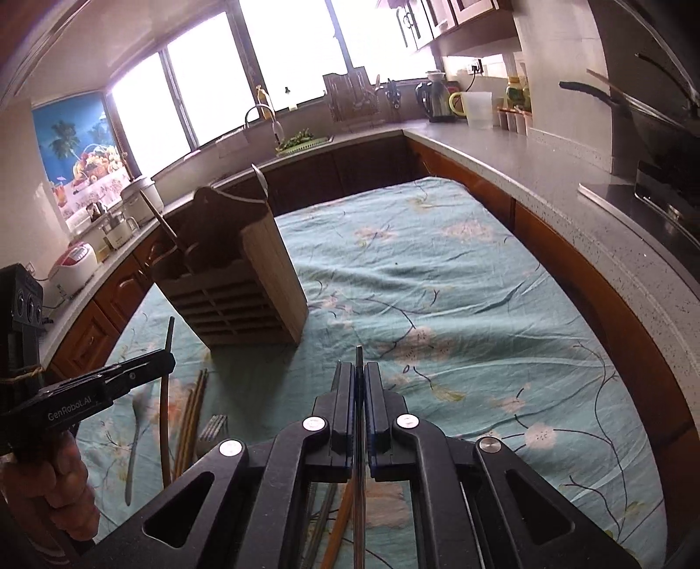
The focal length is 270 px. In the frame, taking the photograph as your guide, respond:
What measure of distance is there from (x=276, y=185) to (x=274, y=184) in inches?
0.45

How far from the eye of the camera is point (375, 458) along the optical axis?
6.5 centimetres

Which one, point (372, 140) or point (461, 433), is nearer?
point (461, 433)

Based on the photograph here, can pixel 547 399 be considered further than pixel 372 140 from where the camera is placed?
No

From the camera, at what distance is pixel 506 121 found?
715 mm

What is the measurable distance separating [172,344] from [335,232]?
33.4 centimetres

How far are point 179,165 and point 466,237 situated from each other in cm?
210.6

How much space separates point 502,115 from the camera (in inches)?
28.13

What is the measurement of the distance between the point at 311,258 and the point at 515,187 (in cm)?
35.6

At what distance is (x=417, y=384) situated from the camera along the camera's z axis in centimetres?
21.7

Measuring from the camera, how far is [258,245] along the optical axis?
0.744 ft

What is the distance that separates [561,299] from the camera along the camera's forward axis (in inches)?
9.08

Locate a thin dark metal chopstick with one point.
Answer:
[359, 363]

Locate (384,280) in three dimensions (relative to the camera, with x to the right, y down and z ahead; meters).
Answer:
(0.036, -0.024, 0.326)

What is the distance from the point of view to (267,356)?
0.937ft

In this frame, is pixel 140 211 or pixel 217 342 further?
pixel 140 211

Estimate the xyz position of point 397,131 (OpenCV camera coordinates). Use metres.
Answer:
(0.195, -0.775, 1.058)

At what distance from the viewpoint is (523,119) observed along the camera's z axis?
2.010 ft

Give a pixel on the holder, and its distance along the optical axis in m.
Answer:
(245, 285), 0.234 m
